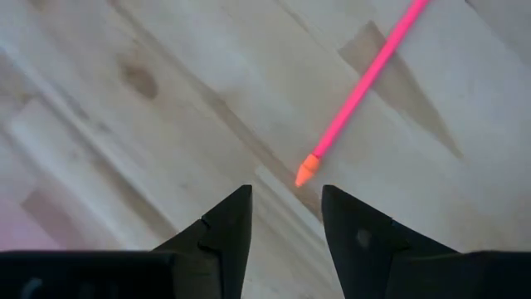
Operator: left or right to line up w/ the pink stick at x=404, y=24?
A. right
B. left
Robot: A
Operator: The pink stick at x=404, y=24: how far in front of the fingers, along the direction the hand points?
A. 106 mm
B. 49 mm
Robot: A
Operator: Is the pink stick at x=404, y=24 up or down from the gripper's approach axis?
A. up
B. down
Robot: A
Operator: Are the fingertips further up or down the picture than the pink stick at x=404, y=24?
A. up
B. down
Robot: B
